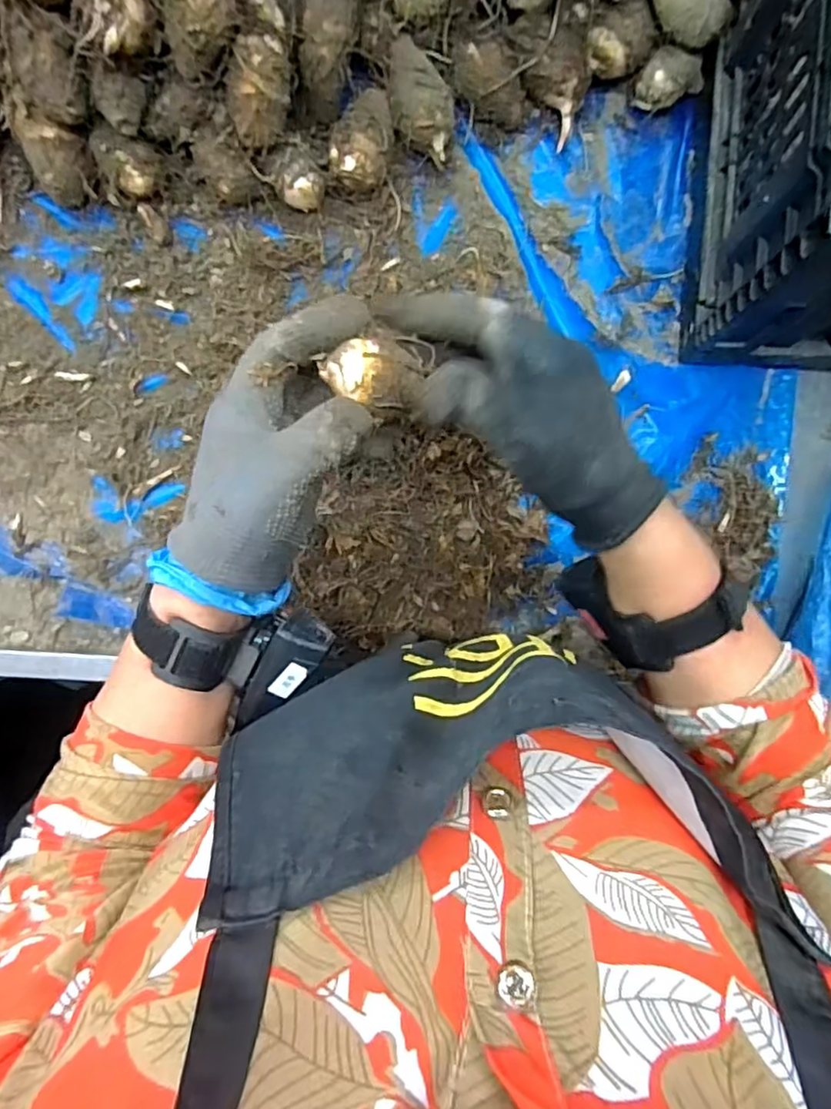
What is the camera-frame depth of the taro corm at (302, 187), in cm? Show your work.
Edges: (300, 154), (300, 212)
True size across the line of sight ≈ 4.2 cm
Size in pixels = 212 − 154 = 58 px
Focal length ≈ 610 px
Distance from the camera = focal length × true size / size in pixels = 610 × 4.2 / 58 = 44.2 cm
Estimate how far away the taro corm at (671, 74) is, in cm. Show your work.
Edges: (634, 82), (703, 82)
True size across the line of sight ≈ 5.2 cm
Size in pixels = 703 − 634 = 69 px
Distance from the camera = focal length × true size / size in pixels = 610 × 5.2 / 69 = 46.0 cm
